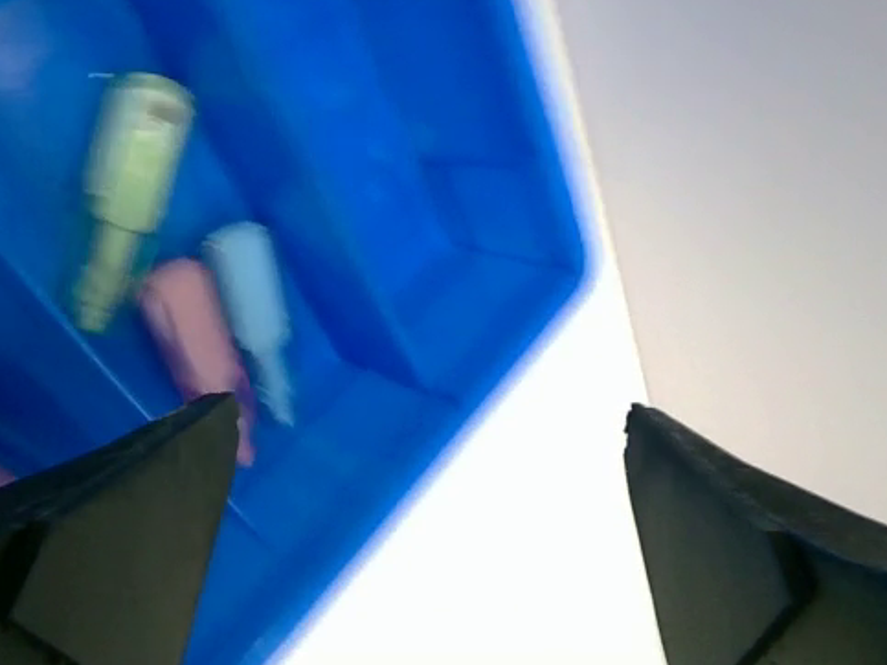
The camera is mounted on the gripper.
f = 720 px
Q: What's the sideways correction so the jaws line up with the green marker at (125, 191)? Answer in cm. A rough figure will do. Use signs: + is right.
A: -10
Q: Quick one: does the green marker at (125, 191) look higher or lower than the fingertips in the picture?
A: higher
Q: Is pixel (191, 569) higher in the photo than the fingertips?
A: no
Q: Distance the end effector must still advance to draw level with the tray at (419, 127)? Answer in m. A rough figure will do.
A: 0.18
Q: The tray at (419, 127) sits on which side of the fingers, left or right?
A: left
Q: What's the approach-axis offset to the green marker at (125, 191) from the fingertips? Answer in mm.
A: 94
